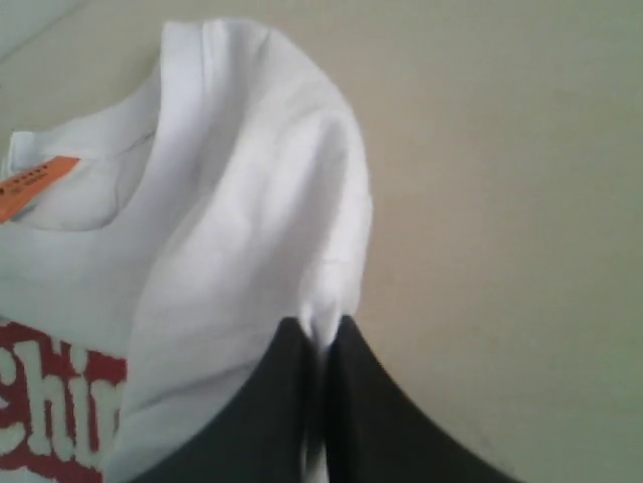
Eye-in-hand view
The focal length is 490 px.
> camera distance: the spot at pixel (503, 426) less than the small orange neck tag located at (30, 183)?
yes
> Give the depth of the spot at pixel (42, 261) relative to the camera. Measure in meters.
0.237
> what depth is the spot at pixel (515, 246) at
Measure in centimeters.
13.0
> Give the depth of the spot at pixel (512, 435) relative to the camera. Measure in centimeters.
12.9
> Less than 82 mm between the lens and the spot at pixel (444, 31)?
no
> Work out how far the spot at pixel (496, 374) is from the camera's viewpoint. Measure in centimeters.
13.2
